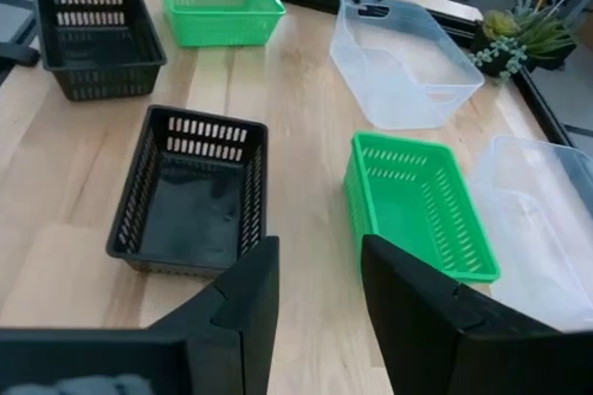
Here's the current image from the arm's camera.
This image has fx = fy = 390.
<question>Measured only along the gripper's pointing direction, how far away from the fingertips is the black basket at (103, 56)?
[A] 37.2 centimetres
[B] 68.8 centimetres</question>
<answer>A</answer>
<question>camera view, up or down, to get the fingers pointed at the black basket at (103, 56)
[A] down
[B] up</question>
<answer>B</answer>
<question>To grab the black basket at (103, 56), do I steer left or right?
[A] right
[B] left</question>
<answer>B</answer>
